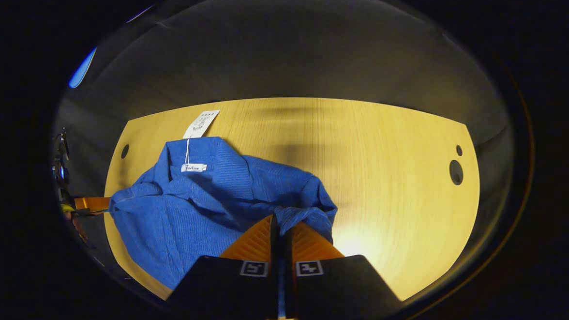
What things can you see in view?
I can see a blue garment with a white tag, a light wooden table with dark round holes, my gripper's fingers, and part of another orange-tipped device at the left.
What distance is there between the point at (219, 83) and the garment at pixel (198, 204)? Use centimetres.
23.3 cm
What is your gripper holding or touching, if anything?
Part of the blue garment
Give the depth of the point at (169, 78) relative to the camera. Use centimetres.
18.8 cm
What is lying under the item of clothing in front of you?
A light wooden table
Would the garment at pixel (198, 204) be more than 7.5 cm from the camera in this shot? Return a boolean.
True
